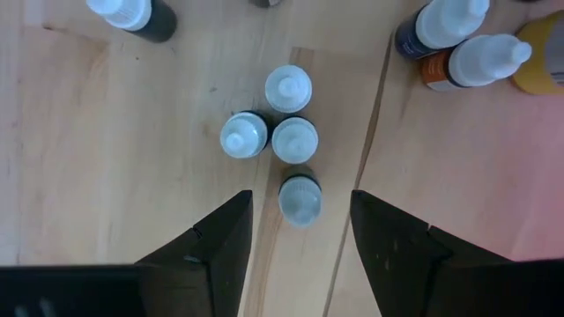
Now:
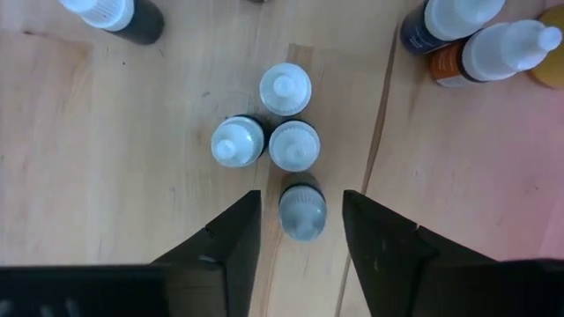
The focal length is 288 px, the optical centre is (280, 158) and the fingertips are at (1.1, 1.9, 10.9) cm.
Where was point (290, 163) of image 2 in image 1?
[291, 156]
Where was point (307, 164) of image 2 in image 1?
[306, 157]
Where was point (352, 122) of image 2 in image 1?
[348, 120]
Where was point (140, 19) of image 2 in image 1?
[156, 21]
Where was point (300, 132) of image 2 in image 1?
[301, 128]
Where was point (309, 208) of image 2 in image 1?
[307, 196]
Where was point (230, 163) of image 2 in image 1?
[237, 154]
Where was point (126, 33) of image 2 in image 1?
[143, 33]
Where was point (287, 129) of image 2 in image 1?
[289, 124]
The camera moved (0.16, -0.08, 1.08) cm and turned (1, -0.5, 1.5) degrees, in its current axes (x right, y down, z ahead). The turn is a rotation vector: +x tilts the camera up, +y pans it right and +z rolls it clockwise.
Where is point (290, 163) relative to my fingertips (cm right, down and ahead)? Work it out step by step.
Match in image 1: (291, 156)
Lens distortion: small
With the camera's turn undone = (291, 156) rotated by (-1, 0.5, -1.5) degrees = (294, 161)
Parallax in x = 294 − 290 = 4 px, too small to triangulate
Depth ≈ 9.4 cm
Right of the camera = (x − centre x) × depth ÷ focal length = (290 − 280) × 9.4 ÷ 288 = 0.3 cm
Down from the camera = (y − centre y) × depth ÷ focal length = (163 − 158) × 9.4 ÷ 288 = 0.2 cm
From the fingertips = (right, down, depth) − fingertips = (0.3, 0.2, 9.4) − (1.1, 1.9, 10.9) = (-0.8, -1.7, -1.5) cm
Between the fingers? no
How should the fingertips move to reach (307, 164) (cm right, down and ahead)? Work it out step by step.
Match in image 1: (306, 157)
Lens distortion: small
With the camera's turn undone = (306, 157) rotated by (-1, 0.5, -1.5) degrees = (309, 161)
Parallax in y = 161 − 164 = -3 px, too small to triangulate
Depth ≈ 9.6 cm
Right of the camera = (x − centre x) × depth ÷ focal length = (307 − 280) × 9.6 ÷ 288 = 0.9 cm
Down from the camera = (y − centre y) × depth ÷ focal length = (164 − 158) × 9.6 ÷ 288 = 0.2 cm
From the fingertips = (right, down, depth) − fingertips = (0.9, 0.2, 9.6) − (1.1, 1.9, 10.9) = (-0.2, -1.7, -1.3) cm
Between the fingers? no
